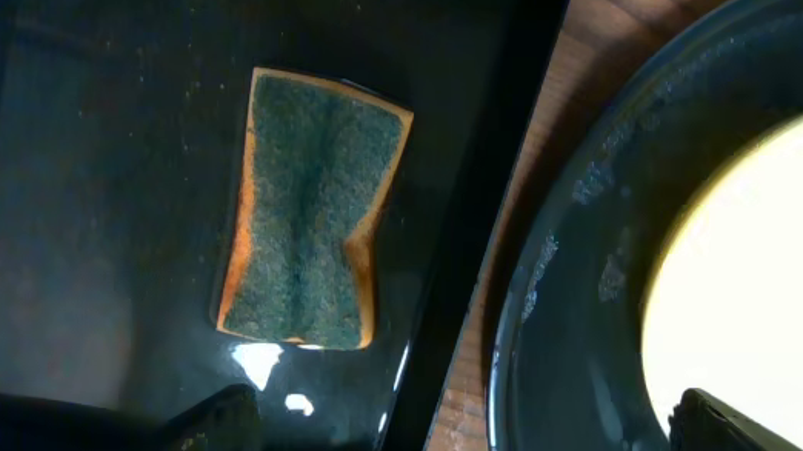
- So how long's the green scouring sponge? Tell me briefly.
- It measures roughly 88 mm.
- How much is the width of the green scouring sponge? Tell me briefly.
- I'd estimate 45 mm.
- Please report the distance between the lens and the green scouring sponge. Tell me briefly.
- Close to 161 mm.
